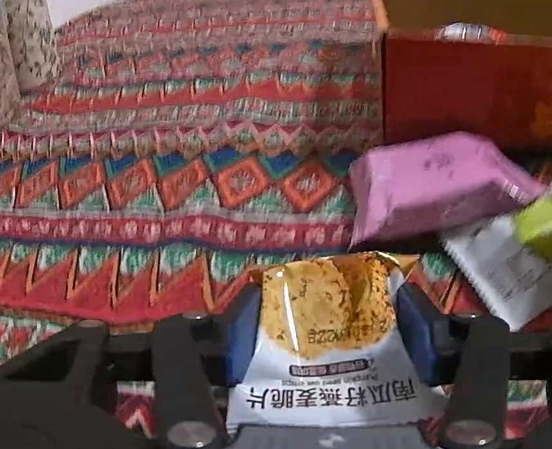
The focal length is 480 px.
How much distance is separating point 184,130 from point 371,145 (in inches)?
5.20

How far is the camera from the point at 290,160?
0.287 metres

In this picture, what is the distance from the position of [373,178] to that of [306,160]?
0.222 feet

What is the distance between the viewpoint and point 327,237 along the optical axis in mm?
232

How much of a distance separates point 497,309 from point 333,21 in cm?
42.7

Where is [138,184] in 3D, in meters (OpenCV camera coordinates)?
(-0.084, -0.023, 0.283)

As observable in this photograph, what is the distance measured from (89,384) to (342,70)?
0.362 metres

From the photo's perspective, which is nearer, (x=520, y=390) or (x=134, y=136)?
(x=520, y=390)

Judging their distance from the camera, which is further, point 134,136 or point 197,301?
point 134,136

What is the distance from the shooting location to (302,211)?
24.8cm

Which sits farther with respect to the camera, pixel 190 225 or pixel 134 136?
pixel 134 136

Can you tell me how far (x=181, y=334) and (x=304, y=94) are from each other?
29.2cm

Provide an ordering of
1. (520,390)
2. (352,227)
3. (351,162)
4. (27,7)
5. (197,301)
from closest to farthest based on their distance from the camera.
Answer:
(520,390)
(197,301)
(352,227)
(351,162)
(27,7)

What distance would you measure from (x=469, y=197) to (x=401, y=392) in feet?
0.352

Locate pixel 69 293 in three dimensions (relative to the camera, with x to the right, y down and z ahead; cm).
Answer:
(-10.1, 3.5, 21.8)

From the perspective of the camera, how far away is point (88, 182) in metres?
0.290

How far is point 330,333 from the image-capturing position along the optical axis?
13.7 cm

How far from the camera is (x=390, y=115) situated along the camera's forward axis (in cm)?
25.9

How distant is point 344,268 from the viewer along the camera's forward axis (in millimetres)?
148

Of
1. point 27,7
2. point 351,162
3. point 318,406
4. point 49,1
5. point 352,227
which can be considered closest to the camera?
point 318,406

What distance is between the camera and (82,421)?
63 mm

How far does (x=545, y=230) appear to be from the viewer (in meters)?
0.170

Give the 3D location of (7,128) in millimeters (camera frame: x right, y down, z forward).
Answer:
(-237, -76, 366)
